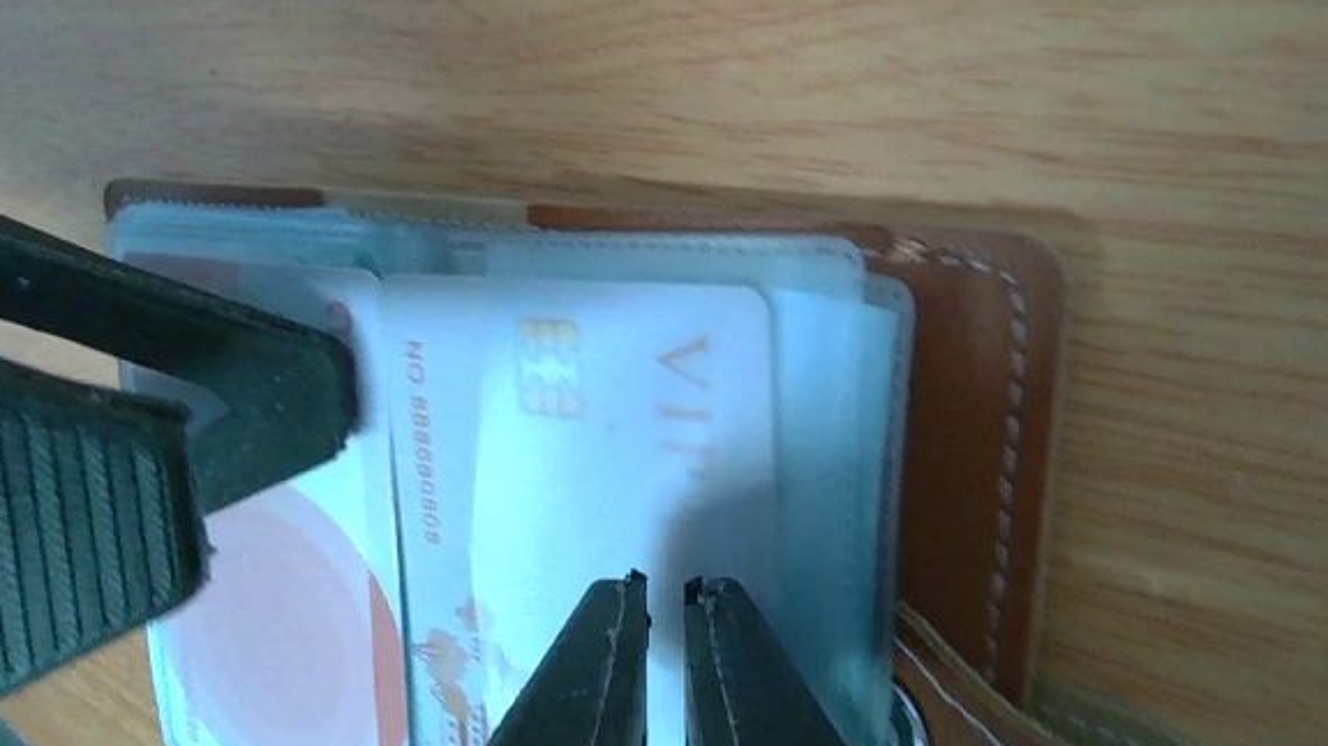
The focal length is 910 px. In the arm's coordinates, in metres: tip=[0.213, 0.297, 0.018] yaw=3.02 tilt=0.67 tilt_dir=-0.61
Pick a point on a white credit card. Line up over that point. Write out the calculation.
White credit card: pixel (613, 400)
Where the gripper would land: (679, 620)
Gap right in the picture ≈ -0.009 m
Gap up in the picture ≈ 0.023 m
Picture right, in the arm's axes = (cos(yaw), sin(yaw)) = (cos(3.02), sin(3.02)) = (-0.993, 0.121)
Picture up, in the arm's axes = (-sin(yaw), cos(yaw)) = (-0.121, -0.993)
Move = gap right · picture right + gap up · picture up = -0.009 · (-0.993, 0.121) + 0.023 · (-0.121, -0.993) = (0.006, -0.024) m
Target = tip + move = (0.213, 0.297) + (0.006, -0.024) = (0.219, 0.273) m
Distance to move = √(0.006² + (-0.024)²) = 0.025 m
Lined up before the move (within 0.02 m)? 0.025 ≥ 0.02, so no
